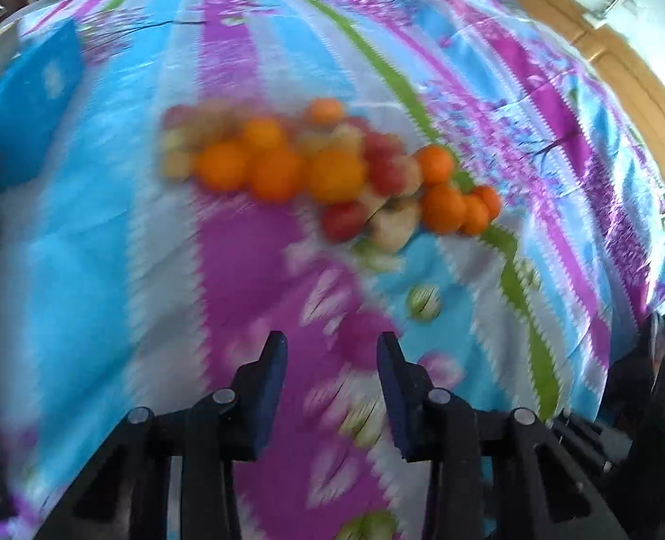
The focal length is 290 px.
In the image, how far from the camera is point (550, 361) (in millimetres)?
209

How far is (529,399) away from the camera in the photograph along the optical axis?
0.180 meters

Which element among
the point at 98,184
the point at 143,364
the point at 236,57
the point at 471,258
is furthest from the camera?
the point at 236,57

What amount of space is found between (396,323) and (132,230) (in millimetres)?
167

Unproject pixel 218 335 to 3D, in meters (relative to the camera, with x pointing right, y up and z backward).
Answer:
(-0.057, -0.032, -0.134)

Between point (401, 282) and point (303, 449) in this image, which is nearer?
point (303, 449)

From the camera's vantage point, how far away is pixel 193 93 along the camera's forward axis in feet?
0.670

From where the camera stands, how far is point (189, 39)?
24.2 cm

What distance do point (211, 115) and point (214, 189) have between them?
0.216 ft

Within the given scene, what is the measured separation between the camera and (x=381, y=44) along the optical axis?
1.353 ft

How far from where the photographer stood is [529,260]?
0.265m

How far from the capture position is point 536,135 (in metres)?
0.437

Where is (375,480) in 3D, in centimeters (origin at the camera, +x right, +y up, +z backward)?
(2.4, -11.3, -12.6)

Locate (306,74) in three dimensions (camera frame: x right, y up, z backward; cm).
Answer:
(-2.9, 22.4, -27.8)

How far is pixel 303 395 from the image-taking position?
0.448 ft

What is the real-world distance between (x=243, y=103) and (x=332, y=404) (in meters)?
0.246

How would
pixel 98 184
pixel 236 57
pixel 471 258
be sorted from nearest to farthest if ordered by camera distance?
1. pixel 98 184
2. pixel 471 258
3. pixel 236 57

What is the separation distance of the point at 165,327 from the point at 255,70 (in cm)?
27.3

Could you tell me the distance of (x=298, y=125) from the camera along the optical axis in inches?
8.92

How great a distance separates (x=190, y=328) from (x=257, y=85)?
240 millimetres

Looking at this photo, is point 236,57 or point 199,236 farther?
point 236,57

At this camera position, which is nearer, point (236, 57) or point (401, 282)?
point (401, 282)

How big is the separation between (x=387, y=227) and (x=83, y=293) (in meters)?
0.188
